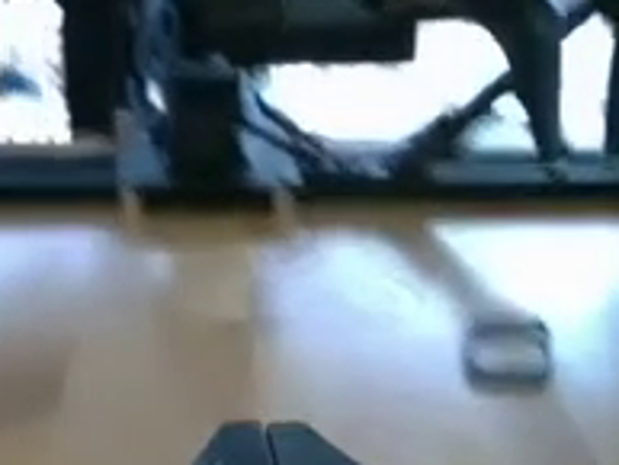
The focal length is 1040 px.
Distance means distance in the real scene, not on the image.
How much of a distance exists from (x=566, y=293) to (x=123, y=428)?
28.4 centimetres

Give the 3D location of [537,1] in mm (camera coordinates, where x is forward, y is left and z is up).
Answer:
(414, -83, 86)

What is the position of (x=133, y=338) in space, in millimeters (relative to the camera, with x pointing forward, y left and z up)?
(545, 95, -56)

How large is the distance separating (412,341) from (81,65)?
0.624 m

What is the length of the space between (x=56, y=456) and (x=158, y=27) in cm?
37.5

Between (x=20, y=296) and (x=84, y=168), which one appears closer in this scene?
(x=20, y=296)

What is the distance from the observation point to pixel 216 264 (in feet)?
2.103

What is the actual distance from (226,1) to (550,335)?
0.964 feet

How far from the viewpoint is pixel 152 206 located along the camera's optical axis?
0.734 metres

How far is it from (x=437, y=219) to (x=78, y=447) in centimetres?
35.5

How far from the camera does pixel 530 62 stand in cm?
41.1

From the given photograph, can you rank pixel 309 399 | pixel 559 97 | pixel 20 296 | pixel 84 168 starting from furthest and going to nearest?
pixel 84 168
pixel 20 296
pixel 309 399
pixel 559 97

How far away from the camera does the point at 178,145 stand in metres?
0.732

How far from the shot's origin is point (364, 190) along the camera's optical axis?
0.758m

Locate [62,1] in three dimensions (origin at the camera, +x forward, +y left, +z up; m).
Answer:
(1.035, 0.250, 0.233)

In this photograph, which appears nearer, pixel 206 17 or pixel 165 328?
pixel 165 328

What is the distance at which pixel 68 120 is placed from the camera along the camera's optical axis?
107.9 centimetres

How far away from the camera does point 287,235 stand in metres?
0.693

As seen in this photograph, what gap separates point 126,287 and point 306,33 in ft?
0.761

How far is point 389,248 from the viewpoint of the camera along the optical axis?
68.0 centimetres

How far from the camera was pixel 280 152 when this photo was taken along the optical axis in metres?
0.766

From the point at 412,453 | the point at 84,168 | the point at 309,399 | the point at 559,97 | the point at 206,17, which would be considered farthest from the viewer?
the point at 84,168
